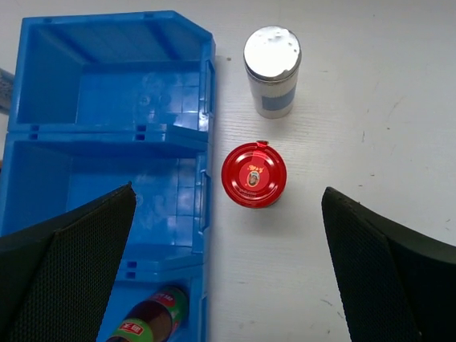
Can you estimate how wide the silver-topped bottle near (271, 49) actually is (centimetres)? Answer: 5cm.
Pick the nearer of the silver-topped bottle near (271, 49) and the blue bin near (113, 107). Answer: The silver-topped bottle.
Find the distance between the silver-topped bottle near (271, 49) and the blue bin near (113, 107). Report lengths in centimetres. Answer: 29cm.
